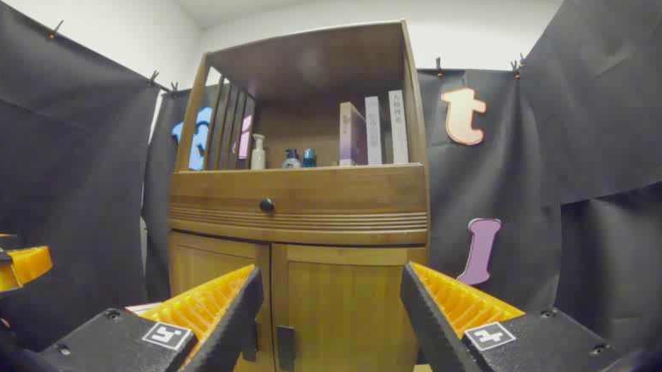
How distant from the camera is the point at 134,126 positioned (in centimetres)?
105.5

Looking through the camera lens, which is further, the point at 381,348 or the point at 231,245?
the point at 231,245

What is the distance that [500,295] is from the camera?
0.869 m

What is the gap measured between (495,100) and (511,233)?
0.668m

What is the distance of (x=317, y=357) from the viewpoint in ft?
1.448

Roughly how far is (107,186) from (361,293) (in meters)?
1.118

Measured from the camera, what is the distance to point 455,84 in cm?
104.2

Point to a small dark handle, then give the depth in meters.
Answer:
(287, 348), 0.447 meters

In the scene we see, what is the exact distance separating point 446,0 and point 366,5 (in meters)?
0.644

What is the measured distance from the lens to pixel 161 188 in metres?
1.177

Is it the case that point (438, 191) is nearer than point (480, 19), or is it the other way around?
point (438, 191)

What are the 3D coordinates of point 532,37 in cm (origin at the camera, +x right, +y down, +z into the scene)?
(142.1, -112.2, 123.1)

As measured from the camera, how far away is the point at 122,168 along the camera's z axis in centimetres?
98.7

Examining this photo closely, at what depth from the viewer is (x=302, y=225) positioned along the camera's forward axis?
0.481 metres

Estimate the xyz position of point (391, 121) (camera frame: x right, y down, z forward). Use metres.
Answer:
(0.163, -0.194, 0.701)

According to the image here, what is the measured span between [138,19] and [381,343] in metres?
2.447

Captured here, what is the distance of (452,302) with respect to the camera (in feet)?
0.356

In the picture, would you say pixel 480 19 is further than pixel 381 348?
Yes
